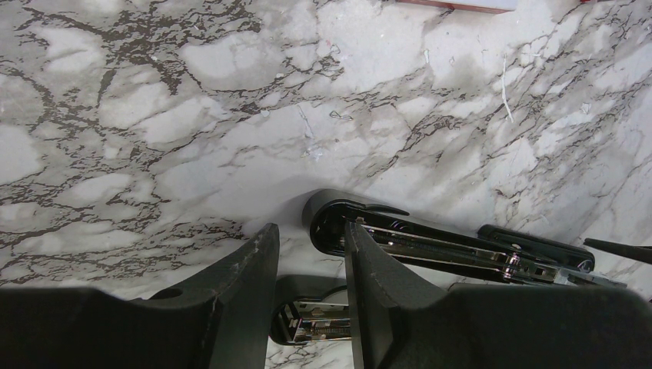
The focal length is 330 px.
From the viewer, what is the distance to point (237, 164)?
0.496ft

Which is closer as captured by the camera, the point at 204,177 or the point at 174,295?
the point at 174,295

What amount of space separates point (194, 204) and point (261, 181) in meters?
0.031

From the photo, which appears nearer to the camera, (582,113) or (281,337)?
(281,337)

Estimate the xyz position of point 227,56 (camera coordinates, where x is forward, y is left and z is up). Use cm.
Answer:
(13.6, 4.2, 5.4)

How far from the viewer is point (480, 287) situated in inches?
1.39

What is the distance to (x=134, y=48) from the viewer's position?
0.123 m

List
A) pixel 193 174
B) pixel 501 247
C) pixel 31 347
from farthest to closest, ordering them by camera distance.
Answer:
pixel 501 247 → pixel 193 174 → pixel 31 347

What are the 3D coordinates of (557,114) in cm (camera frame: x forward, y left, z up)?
(22.6, -15.7, 5.0)

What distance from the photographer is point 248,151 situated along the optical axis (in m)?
0.151

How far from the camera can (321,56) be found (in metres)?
0.151

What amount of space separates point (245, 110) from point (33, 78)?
7.3 cm

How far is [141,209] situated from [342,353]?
0.495 ft

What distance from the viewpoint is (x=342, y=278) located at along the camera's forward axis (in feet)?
0.638

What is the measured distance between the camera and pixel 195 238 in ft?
0.505

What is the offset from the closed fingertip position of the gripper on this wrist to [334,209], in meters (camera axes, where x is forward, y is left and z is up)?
(0.001, -0.009, 0.009)

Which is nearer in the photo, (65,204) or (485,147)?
(65,204)

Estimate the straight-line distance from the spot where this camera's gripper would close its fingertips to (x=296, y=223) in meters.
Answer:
0.025

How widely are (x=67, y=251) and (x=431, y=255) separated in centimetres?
16.9

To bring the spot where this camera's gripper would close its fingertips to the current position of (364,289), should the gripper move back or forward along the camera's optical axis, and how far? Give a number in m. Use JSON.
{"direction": "back", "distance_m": 0.067}

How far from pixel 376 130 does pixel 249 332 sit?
122 mm

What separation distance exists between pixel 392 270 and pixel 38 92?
0.442 feet

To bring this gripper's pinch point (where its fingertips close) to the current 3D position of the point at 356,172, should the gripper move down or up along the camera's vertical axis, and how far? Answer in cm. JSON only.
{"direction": "up", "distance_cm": 2.7}

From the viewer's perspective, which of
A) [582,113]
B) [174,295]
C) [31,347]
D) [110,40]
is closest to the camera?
[31,347]

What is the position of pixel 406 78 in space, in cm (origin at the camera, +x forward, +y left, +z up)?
(17.2, -4.0, 5.7)

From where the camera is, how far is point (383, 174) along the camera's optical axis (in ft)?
0.604

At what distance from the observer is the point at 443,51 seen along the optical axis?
0.176m
